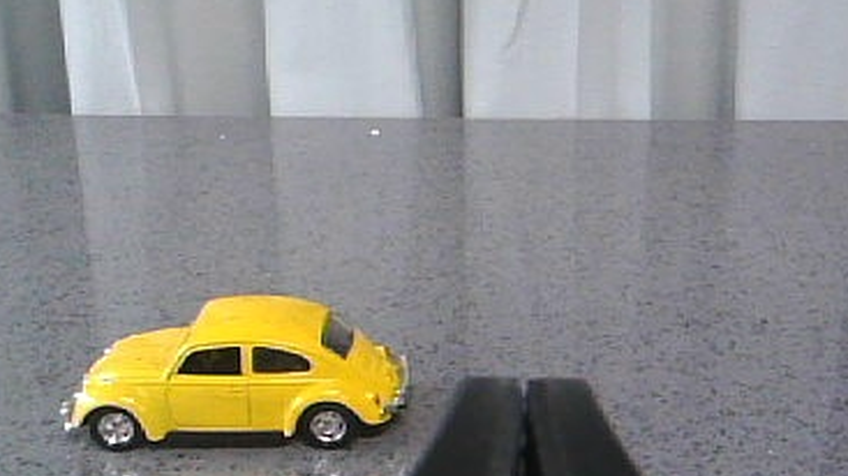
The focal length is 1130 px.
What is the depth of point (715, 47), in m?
0.76
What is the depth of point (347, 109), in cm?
76.7
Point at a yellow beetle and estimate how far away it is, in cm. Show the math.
Pixel: (264, 363)
Endpoints: (88, 374), (407, 370)
Apparent size = sqrt((407 - 88)^2 + (374 - 370)^2) = 319 px
Real size ≈ 10.4 cm
Distance = focal length * real size / apparent size = 1130 * 10.4 / 319 = 36.8 cm
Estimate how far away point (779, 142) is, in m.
0.72
